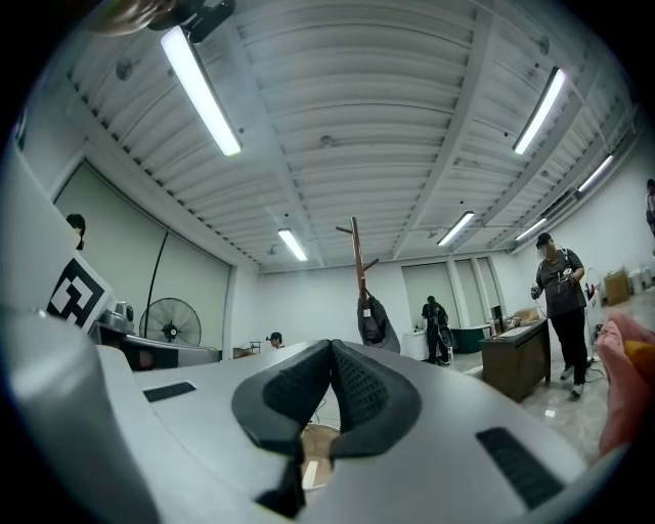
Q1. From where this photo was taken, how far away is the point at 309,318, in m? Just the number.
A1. 5.073

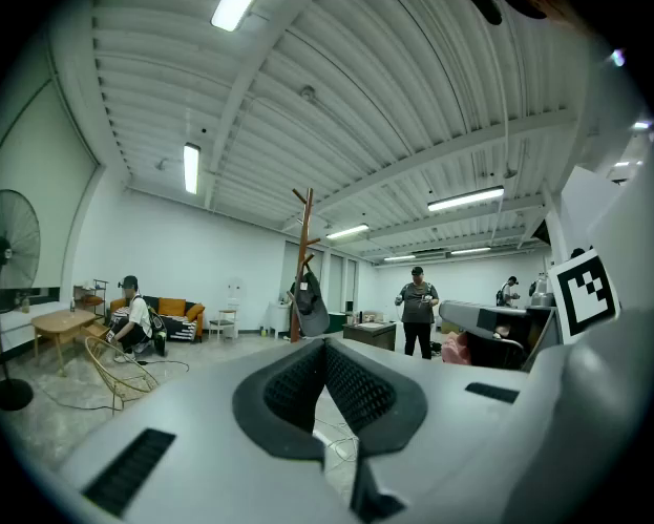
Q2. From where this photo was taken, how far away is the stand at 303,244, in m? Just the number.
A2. 0.939

